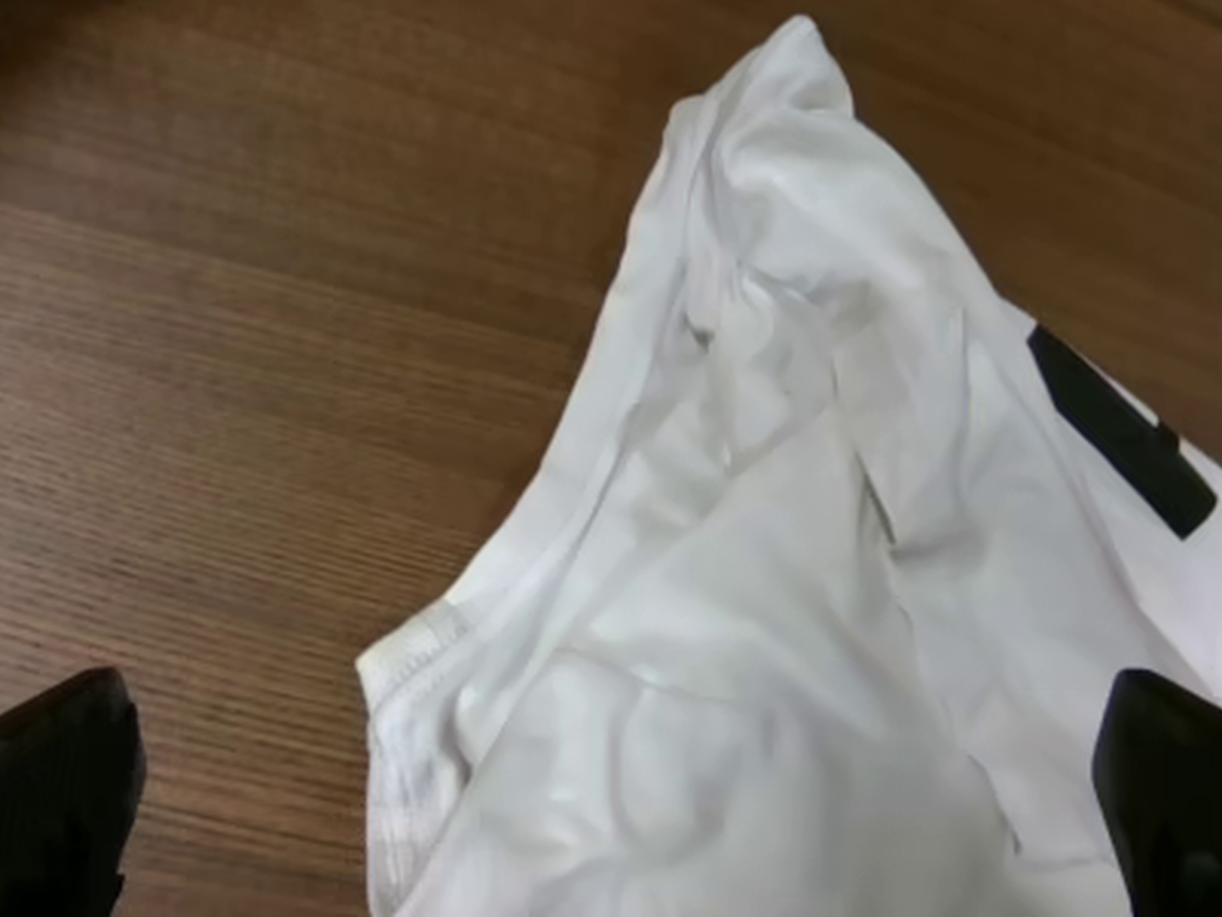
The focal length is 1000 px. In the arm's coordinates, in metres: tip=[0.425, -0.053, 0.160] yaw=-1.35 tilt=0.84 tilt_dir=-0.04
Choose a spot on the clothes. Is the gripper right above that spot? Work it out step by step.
Clothes: at (872, 612)
Where the gripper would land: (436, 723)
Gap right in the picture ≈ 0.120 m
Gap up in the picture ≈ 0.032 m
Picture right, in the arm's axes = (cos(yaw), sin(yaw)) = (cos(-1.35), sin(-1.35)) = (0.219, -0.976)
Picture up, in the arm's axes = (-sin(yaw), cos(yaw)) = (0.976, 0.219)
Move = gap right · picture right + gap up · picture up = 0.120 · (0.219, -0.976) + 0.032 · (0.976, 0.219) = (0.058, -0.110) m
New position = tip + move = (0.425, -0.053) + (0.058, -0.110) = (0.483, -0.163) m
Distance to move = √(0.058² + (-0.110)²) = 0.124 m
Lined up (within 0.02 m)? 0.124 ≥ 0.02, so no
